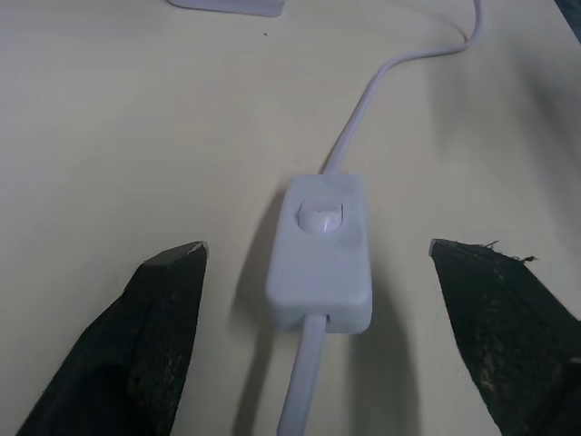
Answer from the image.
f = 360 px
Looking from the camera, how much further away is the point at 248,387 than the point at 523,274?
2.4 cm.
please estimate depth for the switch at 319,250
9.5 cm.
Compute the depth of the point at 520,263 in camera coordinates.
7.5 cm.
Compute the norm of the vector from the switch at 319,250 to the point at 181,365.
4.3 cm.
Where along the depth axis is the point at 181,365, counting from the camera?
7.9 cm.
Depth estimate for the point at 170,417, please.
7.2 cm.
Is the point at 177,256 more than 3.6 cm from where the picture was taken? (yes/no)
Yes.
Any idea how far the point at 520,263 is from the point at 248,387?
7.2 cm.
